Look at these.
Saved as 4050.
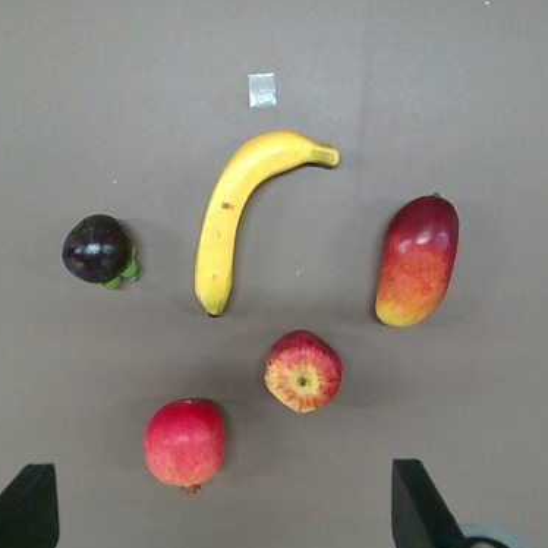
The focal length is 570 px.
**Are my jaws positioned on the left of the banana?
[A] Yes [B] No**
A

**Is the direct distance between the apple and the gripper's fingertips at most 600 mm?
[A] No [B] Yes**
B

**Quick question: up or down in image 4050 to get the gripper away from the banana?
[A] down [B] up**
A

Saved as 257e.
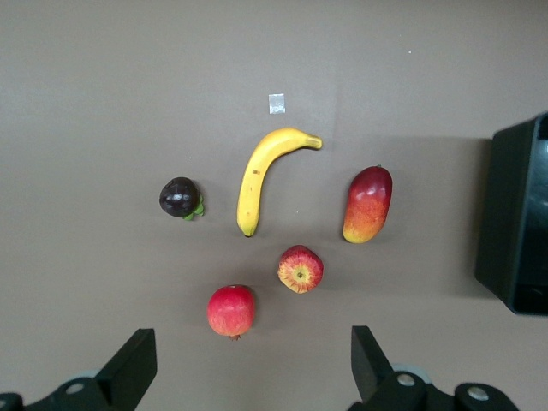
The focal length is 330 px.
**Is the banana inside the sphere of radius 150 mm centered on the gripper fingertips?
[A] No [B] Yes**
A

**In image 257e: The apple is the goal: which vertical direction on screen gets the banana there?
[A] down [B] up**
A

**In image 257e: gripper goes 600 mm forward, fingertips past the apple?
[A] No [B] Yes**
B

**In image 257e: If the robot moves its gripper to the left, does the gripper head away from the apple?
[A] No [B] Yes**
B

